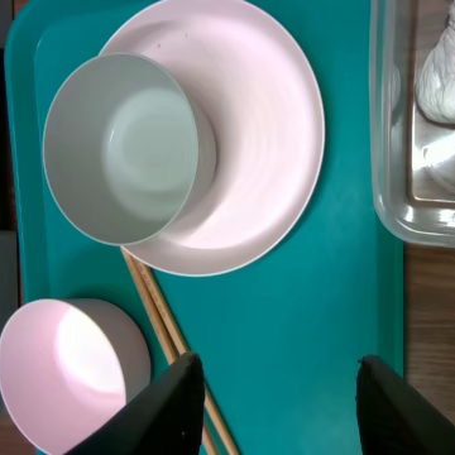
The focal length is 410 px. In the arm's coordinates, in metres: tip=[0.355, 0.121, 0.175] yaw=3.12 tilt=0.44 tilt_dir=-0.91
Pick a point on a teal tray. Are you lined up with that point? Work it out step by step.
Teal tray: pixel (283, 320)
Spot straight below the gripper: (358, 255)
Gap right in the image ≈ -0.051 m
Gap up in the image ≈ -0.049 m
Image right, in the arm's axes = (cos(yaw), sin(yaw)) = (cos(3.12), sin(3.12)) = (-1.000, 0.022)
Image up, in the arm's axes = (-sin(yaw), cos(yaw)) = (-0.022, -1.000)
Move = gap right · image right + gap up · image up = -0.051 · (-1.000, 0.022) + (-0.049) · (-0.022, -1.000) = (0.052, 0.048) m
New position = tip + move = (0.355, 0.121) + (0.052, 0.048) = (0.407, 0.169) m
Length of the move = √(0.052² + 0.048²) = 0.071 m
Lined up (within 0.02 m)? 0.071 ≥ 0.02, so no
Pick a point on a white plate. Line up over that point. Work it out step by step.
White plate: pixel (235, 61)
Spot straight below the gripper: (358, 255)
Gap right in the image ≈ -0.086 m
Gap up in the image ≈ 0.129 m
Image right, in the arm's axes = (cos(yaw), sin(yaw)) = (cos(3.12), sin(3.12)) = (-1.000, 0.022)
Image up, in the arm's axes = (-sin(yaw), cos(yaw)) = (-0.022, -1.000)
Move = gap right · image right + gap up · image up = -0.086 · (-1.000, 0.022) + 0.129 · (-0.022, -1.000) = (0.083, -0.131) m
New position = tip + move = (0.355, 0.121) + (0.083, -0.131) = (0.438, -0.010) m
Length of the move = √(0.083² + (-0.131)²) = 0.155 m
Lined up already (within 0.02 m)? 0.155 ≥ 0.02, so no
